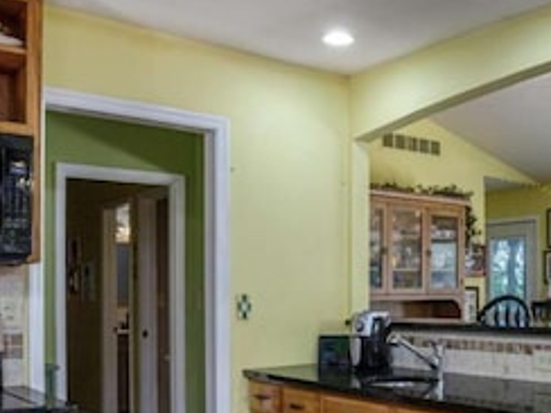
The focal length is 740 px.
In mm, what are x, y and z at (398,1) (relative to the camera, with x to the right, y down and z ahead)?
(504, -810, 3056)

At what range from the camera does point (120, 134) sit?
5338mm

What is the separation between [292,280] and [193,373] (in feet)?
6.01

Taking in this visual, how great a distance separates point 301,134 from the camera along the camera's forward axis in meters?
3.92

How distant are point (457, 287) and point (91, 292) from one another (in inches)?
130

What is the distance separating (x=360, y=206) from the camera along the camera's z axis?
4.02 meters

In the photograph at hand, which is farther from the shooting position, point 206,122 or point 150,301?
point 150,301

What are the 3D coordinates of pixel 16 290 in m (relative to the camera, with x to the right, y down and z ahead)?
(-0.97, 0.34, 3.07)

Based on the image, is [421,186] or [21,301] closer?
[21,301]

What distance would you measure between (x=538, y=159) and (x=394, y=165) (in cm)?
174

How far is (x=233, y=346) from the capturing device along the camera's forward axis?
361 cm

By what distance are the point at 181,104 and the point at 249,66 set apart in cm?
43

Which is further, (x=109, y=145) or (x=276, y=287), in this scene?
(x=109, y=145)

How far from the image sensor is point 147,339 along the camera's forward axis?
19.7 feet

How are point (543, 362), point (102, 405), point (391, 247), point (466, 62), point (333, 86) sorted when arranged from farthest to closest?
point (102, 405) → point (391, 247) → point (333, 86) → point (466, 62) → point (543, 362)

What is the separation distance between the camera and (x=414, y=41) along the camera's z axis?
350 centimetres

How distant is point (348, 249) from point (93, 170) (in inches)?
79.2

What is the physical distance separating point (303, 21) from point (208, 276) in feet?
4.06

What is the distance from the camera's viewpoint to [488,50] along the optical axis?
3.24m

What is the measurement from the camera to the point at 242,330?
3.64 meters

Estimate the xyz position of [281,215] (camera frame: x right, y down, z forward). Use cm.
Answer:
(4, 5, 381)

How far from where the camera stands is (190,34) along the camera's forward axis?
11.7ft

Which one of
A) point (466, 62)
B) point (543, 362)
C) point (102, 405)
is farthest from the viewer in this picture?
point (102, 405)
